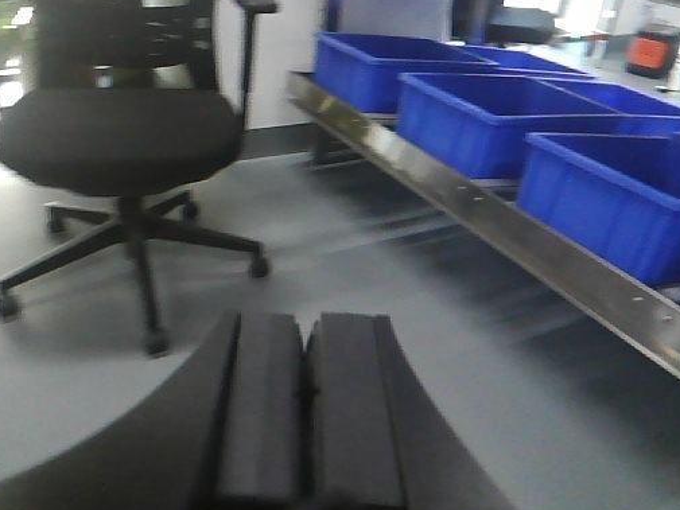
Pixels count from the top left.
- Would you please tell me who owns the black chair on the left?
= Can't tell from the photo
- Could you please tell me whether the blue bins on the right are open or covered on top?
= Open on top
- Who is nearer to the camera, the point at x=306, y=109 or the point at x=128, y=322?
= point at x=128, y=322
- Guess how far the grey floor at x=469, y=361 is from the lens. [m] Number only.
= 1.53
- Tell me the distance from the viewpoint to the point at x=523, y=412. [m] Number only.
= 1.41
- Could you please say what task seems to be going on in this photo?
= No clear task is visible
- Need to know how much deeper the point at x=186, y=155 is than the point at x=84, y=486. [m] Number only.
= 1.23
